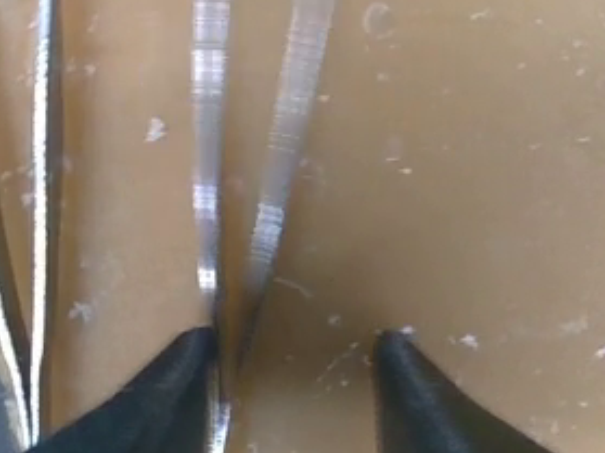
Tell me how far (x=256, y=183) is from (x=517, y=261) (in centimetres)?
4.6

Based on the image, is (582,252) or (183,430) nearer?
(183,430)

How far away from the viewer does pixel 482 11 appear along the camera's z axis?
0.134m

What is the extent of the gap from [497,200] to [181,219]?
0.175 ft

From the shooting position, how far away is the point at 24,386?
6.10 inches

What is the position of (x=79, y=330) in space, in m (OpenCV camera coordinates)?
(-0.040, 0.019, 0.153)

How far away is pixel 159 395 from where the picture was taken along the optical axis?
0.110 m

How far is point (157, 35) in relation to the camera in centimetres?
13.8

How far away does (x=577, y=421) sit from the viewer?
15.1 centimetres

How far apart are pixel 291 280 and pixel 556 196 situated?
4.7 cm

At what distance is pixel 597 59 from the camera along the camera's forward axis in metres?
0.134

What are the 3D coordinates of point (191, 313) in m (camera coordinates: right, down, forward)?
(-0.020, 0.015, 0.151)

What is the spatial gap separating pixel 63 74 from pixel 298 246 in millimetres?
48

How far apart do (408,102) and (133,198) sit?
0.049m

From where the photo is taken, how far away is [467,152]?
0.140 meters

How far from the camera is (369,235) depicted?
0.145m

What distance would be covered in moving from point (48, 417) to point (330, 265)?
2.38 inches

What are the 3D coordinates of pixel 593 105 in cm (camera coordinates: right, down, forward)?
(4.6, -1.9, 13.6)

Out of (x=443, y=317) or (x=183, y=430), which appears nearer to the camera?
(x=183, y=430)

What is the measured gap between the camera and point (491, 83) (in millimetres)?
137
